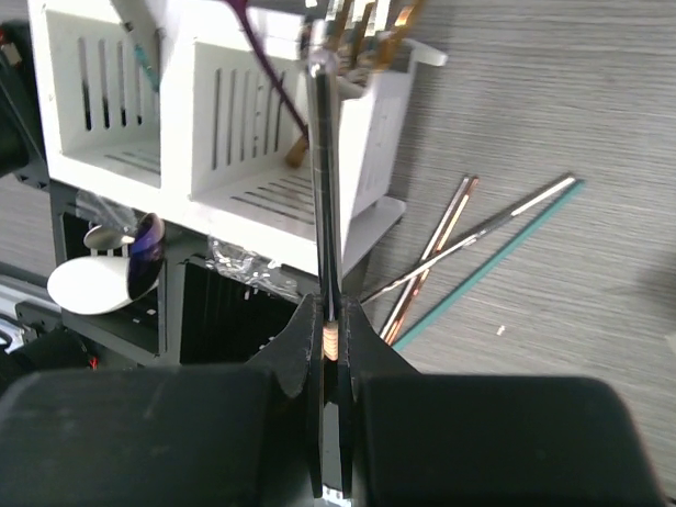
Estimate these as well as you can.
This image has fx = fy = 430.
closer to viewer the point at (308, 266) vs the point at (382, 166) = the point at (308, 266)
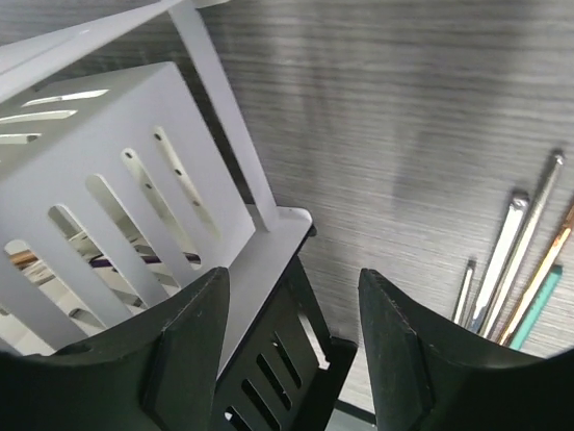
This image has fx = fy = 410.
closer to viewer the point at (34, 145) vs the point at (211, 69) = the point at (34, 145)
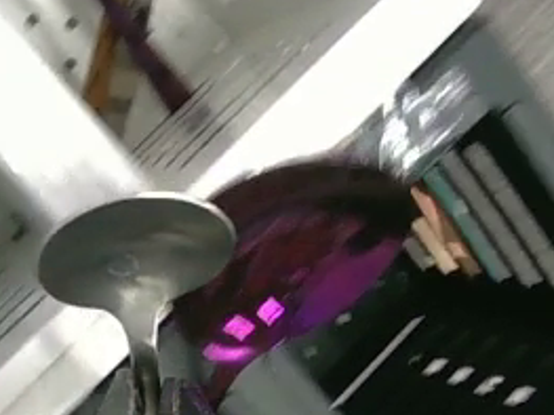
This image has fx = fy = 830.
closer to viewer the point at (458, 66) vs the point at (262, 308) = the point at (262, 308)
